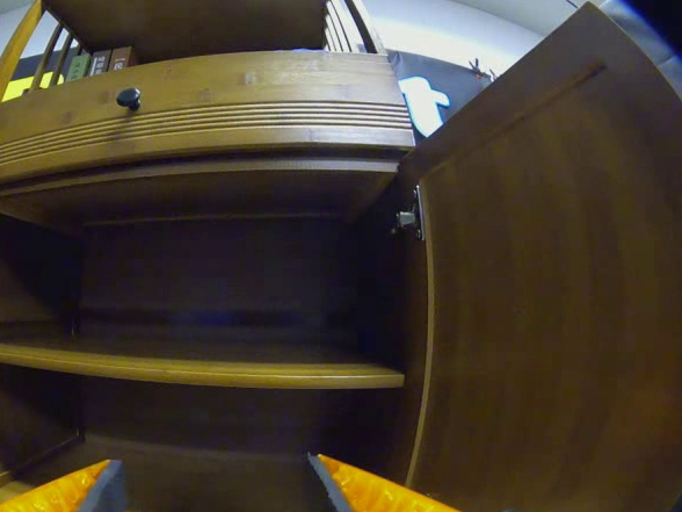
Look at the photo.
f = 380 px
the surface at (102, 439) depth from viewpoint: 16.7 inches
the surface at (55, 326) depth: 15.4 inches
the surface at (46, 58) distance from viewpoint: 14.1 inches
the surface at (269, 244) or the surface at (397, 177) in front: the surface at (397, 177)
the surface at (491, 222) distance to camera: 7.4 inches
